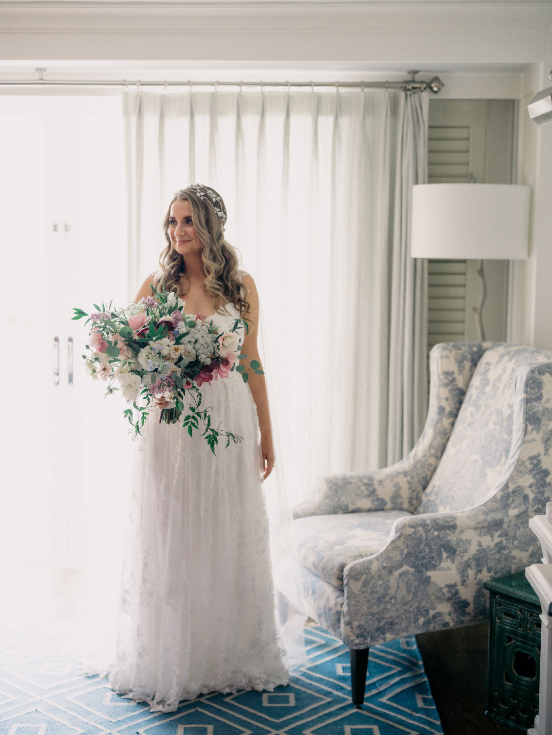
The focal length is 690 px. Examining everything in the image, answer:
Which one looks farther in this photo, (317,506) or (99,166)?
(99,166)

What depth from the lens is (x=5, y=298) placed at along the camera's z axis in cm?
373

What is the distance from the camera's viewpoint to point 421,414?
353 cm

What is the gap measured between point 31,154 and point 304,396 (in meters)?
1.93

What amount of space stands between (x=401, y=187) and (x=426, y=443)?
127cm

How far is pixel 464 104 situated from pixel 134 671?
2.99m

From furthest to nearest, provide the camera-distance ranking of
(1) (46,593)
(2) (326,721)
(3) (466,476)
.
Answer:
(1) (46,593)
(3) (466,476)
(2) (326,721)

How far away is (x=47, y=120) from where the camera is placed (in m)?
3.62

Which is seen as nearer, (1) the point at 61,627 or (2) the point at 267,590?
(2) the point at 267,590

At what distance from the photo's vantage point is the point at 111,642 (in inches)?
104

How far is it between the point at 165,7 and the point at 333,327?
1.67m

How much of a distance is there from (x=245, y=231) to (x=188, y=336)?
1.42 m

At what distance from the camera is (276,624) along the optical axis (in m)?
2.58

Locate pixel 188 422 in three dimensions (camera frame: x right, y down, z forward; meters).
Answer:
(-0.28, 0.18, 2.25)

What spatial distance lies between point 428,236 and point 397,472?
1046mm

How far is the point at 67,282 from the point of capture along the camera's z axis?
3699mm

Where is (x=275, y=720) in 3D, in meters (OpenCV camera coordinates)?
(0.00, 1.18, 2.32)

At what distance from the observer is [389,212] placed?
3469 millimetres

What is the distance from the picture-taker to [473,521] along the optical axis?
2412 millimetres

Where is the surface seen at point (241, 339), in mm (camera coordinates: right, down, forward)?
(-121, -98, 2439)

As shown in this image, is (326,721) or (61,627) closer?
(326,721)

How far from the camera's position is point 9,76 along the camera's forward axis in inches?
135

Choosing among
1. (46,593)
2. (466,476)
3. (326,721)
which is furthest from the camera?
(46,593)
